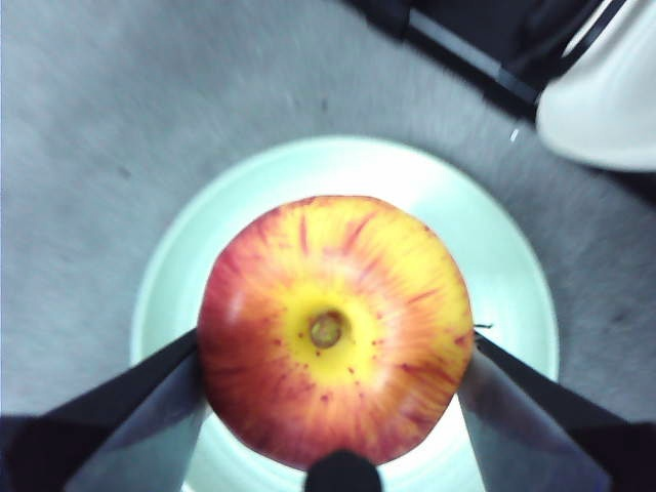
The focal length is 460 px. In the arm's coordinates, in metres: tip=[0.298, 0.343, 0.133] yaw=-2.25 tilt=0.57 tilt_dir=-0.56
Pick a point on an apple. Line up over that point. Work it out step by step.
Apple: pixel (335, 325)
Going straight down, the gripper lands at: (335, 333)
Gap right in the image ≈ 0.002 m
Gap up in the image ≈ 0.003 m
Image right, in the arm's axes = (cos(yaw), sin(yaw)) = (cos(-2.25), sin(-2.25)) = (-0.628, -0.778)
Image up, in the arm's axes = (-sin(yaw), cos(yaw)) = (0.778, -0.628)
Move = gap right × image right + gap up × image up = 0.002 × (-0.628, -0.778) + 0.003 × (0.778, -0.628) = (0.001, -0.003) m
New position = tip + move = (0.298, 0.343) + (0.001, -0.003) = (0.299, 0.340) m
Distance to move = √(0.001² + (-0.003)²) = 0.003 m
Lined up to begin with (within 0.02 m)? 0.003 < 0.02, so yes
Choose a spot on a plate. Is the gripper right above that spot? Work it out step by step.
Plate: pixel (493, 253)
Going straight down, the gripper lands at: (335, 333)
Gap right in the image ≈ 0.072 m
Gap up in the image ≈ 0.041 m
Image right, in the arm's axes = (cos(yaw), sin(yaw)) = (cos(-2.25), sin(-2.25)) = (-0.628, -0.778)
Image up, in the arm's axes = (-sin(yaw), cos(yaw)) = (0.778, -0.628)
Move = gap right × image right + gap up × image up = 0.072 × (-0.628, -0.778) + 0.041 × (0.778, -0.628) = (-0.013, -0.082) m
New position = tip + move = (0.298, 0.343) + (-0.013, -0.082) = (0.285, 0.261) m
Distance to move = √((-0.013)² + (-0.082)²) = 0.083 m
Lined up (within 0.02 m)? 0.083 ≥ 0.02, so no
